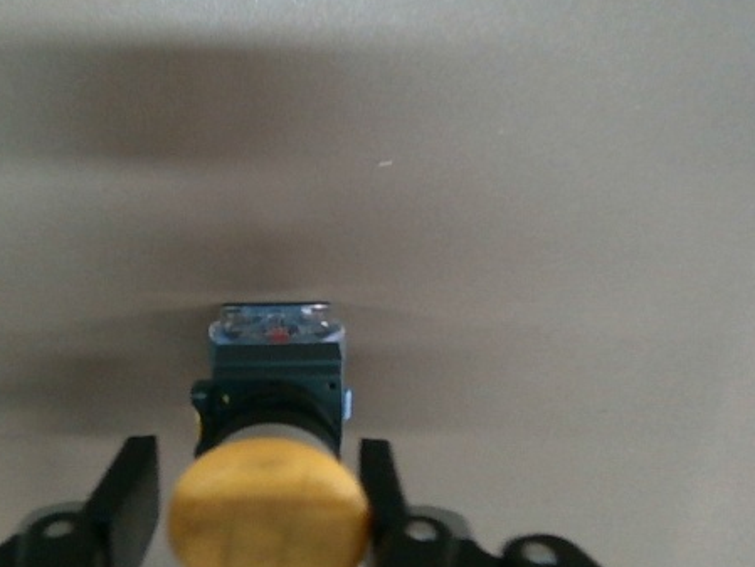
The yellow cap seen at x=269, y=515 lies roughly 4 cm from the fingertips.
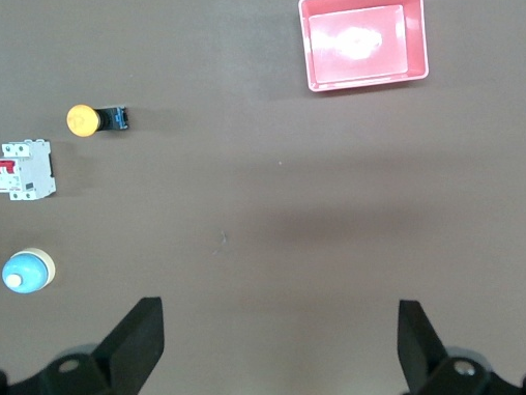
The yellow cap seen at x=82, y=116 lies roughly 44 cm from the fingertips.
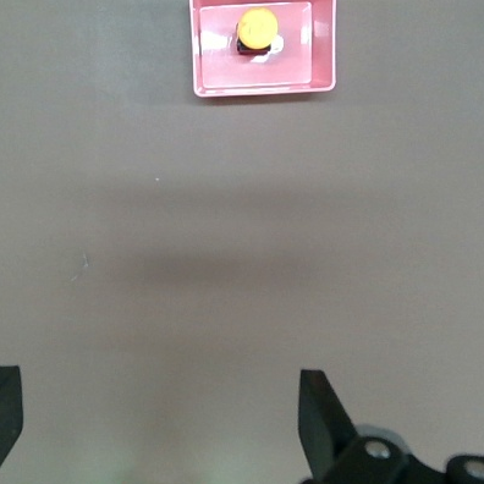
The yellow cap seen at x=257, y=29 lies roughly 38 cm from the fingertips.
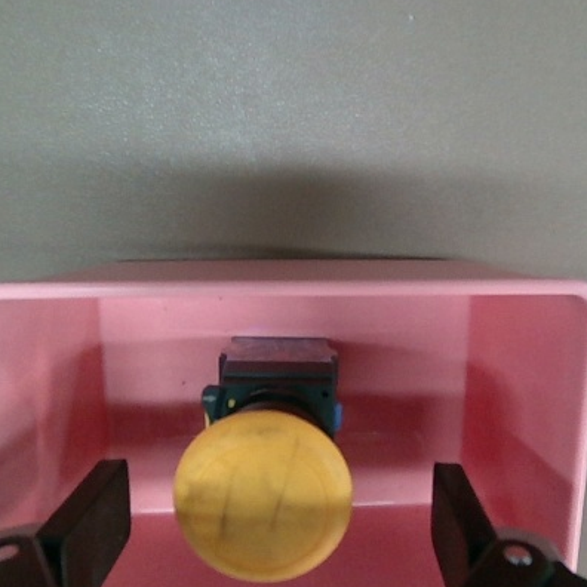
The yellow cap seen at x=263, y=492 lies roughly 5 cm from the fingertips.
